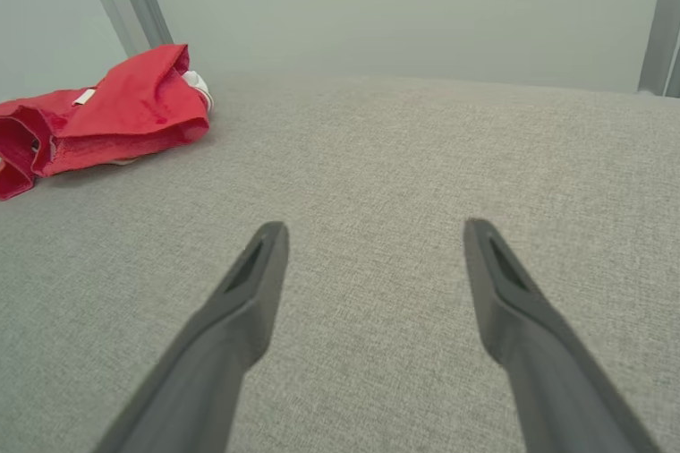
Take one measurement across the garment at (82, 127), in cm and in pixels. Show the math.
Actual size ≈ 18.3 cm
Edge pixels: (0, 157), (193, 88)
Size in the image = √((193 − 0)² + (157 − 88)²) = 205 px
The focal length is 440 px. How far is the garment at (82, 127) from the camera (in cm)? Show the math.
Distance = focal length × actual size ÷ size in the image = 440 × 18.3 ÷ 205 = 39.3 cm
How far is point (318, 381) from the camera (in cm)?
20.4
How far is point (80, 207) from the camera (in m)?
0.356
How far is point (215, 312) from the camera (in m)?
0.081
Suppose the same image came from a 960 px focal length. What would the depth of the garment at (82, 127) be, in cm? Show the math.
Distance = focal length × actual size ÷ size in the image = 960 × 18.3 ÷ 205 = 85.7 cm
